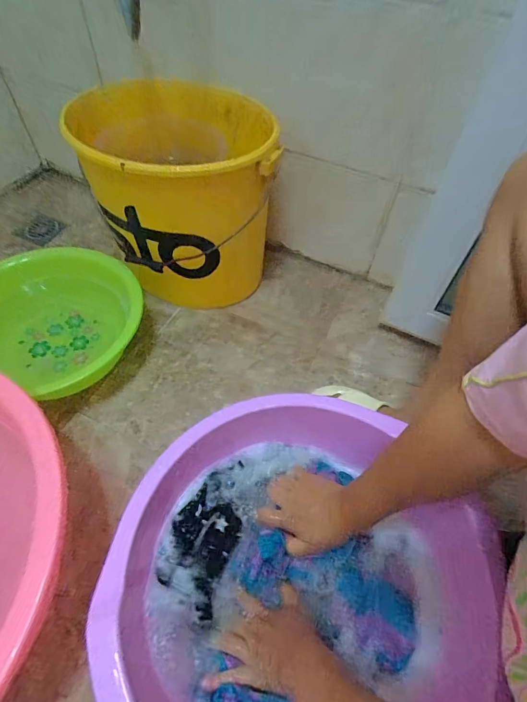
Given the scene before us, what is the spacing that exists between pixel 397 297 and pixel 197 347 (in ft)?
1.509

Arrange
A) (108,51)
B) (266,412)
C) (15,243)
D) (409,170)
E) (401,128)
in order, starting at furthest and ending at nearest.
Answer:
(15,243), (108,51), (409,170), (401,128), (266,412)

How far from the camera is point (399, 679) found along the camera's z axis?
1.298 ft

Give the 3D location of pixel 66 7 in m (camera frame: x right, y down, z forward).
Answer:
(-0.360, -0.627, 0.695)

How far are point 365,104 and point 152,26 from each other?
415mm

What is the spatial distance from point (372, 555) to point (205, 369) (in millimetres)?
410

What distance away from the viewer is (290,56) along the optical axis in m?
0.616

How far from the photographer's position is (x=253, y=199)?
60.2 cm

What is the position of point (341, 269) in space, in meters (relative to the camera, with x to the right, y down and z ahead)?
(0.228, -0.236, 1.106)

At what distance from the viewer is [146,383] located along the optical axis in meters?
0.693

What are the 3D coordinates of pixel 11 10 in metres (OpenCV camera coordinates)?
(-0.485, -0.656, 0.732)

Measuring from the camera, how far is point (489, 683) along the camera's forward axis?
37.9 cm

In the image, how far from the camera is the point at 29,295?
0.705 metres

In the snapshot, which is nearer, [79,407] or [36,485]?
[36,485]

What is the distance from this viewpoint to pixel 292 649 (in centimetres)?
43.0

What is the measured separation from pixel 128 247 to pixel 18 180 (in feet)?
1.653

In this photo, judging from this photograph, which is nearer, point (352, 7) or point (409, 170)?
point (352, 7)

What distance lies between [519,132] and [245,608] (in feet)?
2.478

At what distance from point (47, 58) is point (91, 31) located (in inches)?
6.06

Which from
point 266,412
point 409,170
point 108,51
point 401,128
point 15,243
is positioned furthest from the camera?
point 15,243

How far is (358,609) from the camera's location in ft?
1.464

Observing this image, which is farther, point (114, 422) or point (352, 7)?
point (114, 422)

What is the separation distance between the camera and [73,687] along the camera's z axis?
44.8 centimetres
